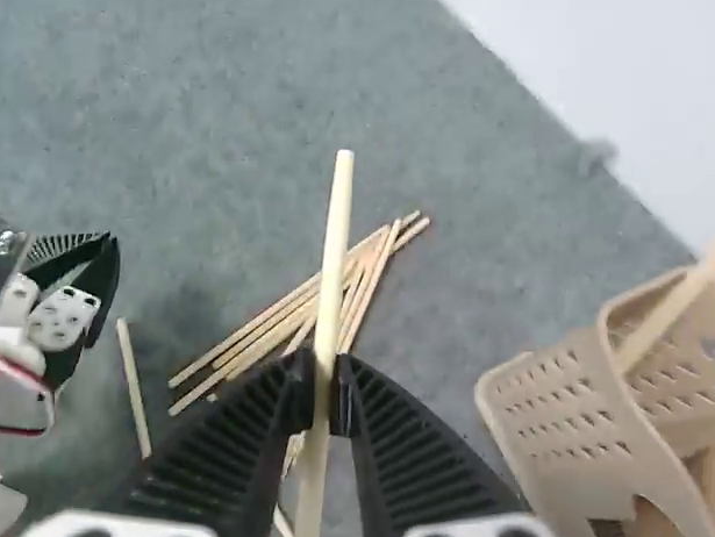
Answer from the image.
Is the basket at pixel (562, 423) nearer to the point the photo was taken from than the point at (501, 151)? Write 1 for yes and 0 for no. 1
